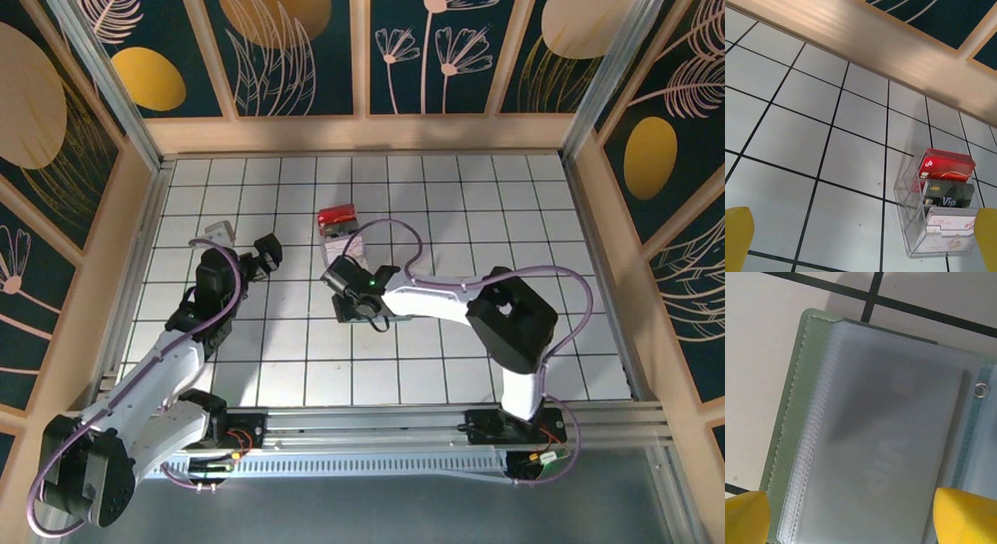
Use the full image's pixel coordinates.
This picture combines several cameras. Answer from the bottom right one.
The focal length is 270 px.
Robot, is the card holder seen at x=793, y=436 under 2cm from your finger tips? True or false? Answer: false
